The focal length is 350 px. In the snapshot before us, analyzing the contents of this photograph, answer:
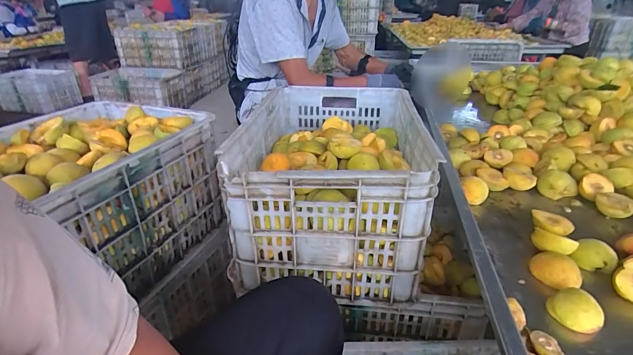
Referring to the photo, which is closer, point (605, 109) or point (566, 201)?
point (566, 201)

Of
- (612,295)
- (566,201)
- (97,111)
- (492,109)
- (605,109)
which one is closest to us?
(612,295)

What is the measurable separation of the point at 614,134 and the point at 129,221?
1.113m

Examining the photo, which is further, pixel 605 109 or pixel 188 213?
pixel 605 109

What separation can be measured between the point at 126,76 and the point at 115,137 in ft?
6.862

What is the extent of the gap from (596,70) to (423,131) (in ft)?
2.258

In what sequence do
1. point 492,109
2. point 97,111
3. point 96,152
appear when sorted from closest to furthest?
1. point 96,152
2. point 97,111
3. point 492,109

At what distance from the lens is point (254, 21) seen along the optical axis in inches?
43.72

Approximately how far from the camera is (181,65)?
262.7 cm

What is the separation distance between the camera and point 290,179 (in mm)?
524

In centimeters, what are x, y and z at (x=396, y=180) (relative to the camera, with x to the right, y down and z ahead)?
(11.8, 0.4, 52.3)

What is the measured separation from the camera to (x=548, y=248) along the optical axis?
55.7 centimetres

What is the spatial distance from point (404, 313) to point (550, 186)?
408 millimetres

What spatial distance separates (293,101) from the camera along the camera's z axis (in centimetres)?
102.0

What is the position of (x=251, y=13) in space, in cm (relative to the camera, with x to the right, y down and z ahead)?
(-20.6, -51.7, 111.4)

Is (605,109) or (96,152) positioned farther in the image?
(605,109)

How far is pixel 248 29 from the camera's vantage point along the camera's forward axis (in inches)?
45.24

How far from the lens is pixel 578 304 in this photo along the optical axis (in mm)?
446

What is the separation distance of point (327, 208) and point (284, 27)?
737 mm

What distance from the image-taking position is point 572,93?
1.023 metres

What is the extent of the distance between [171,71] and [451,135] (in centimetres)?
213.3

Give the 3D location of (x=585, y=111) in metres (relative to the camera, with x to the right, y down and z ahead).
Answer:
(0.718, -0.178, 0.941)

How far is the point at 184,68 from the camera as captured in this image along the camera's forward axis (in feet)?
8.609
